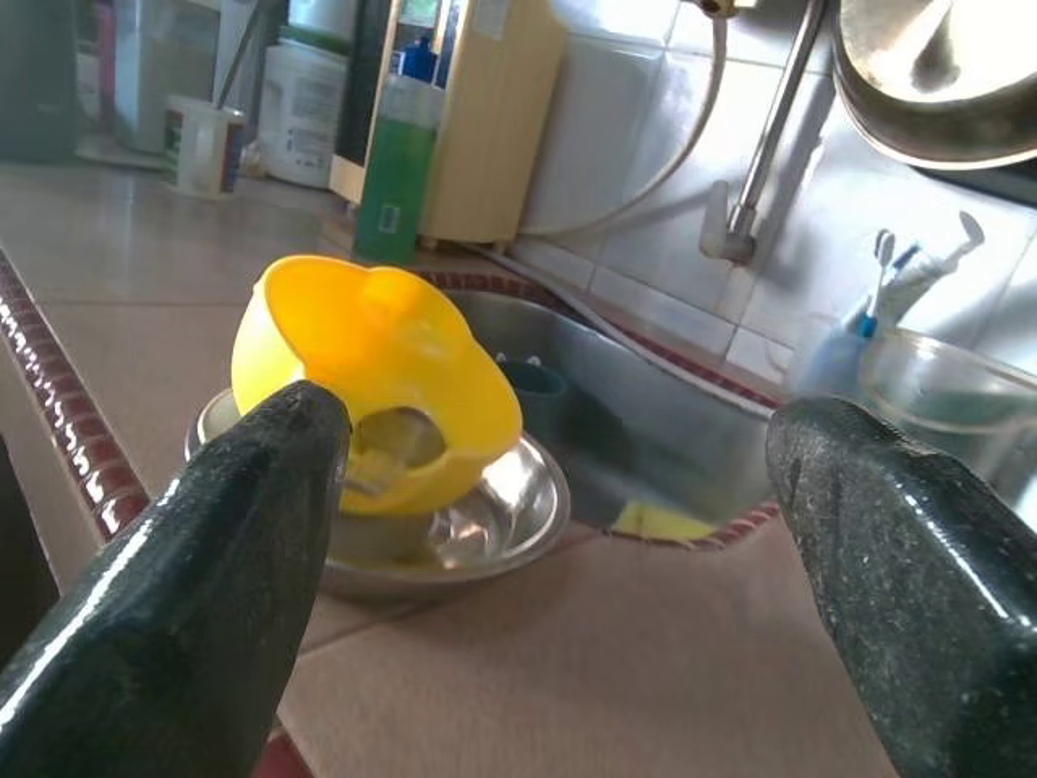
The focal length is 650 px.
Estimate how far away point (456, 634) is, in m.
0.222
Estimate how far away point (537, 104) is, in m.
0.769
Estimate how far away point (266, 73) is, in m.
0.899
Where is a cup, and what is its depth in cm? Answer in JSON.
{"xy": [203, 133], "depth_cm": 67.2}
